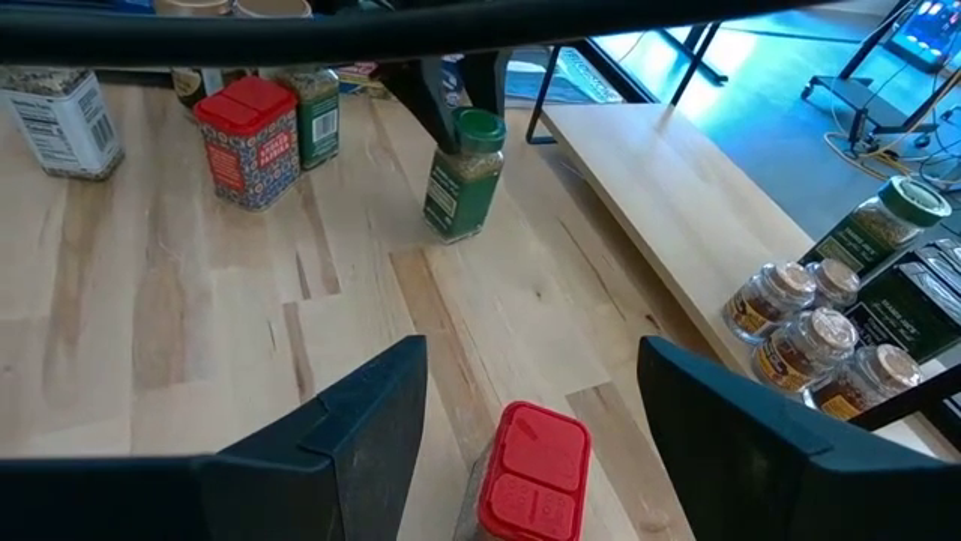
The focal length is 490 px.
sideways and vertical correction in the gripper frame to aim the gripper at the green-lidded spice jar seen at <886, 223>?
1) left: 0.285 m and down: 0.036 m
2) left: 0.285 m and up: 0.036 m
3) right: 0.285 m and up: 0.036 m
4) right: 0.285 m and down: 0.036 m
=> 4)
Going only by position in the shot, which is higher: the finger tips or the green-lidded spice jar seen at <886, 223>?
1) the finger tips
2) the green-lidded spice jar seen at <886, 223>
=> 2)
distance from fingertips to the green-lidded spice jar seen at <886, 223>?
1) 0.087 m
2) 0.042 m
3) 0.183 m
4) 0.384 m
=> 4)
